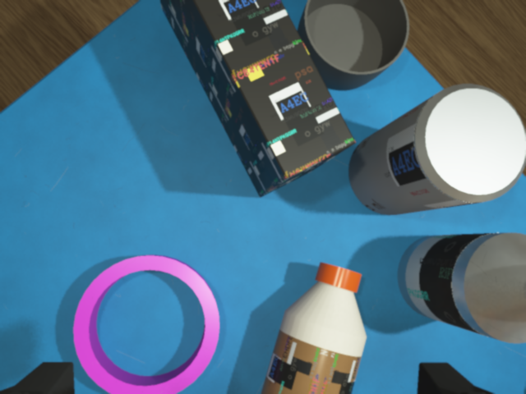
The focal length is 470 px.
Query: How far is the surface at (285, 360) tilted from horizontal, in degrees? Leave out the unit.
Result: 56
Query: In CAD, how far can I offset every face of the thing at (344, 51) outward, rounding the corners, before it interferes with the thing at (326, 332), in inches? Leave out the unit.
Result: 5.3
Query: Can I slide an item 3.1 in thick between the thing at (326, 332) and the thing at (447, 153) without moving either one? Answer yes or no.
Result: no
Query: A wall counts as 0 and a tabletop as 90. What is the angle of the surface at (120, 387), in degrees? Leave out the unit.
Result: 89
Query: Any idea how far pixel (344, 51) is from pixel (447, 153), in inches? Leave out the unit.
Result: 6.3
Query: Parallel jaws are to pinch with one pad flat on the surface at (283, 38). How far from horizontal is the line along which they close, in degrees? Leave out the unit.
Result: 90
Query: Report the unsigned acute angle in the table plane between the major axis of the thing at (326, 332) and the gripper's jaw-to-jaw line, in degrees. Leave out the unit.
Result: 73
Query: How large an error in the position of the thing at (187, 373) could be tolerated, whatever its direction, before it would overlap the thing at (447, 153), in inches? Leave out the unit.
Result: 5.1
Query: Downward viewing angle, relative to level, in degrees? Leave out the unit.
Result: 80
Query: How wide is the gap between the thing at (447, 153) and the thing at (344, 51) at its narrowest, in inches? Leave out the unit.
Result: 1.5
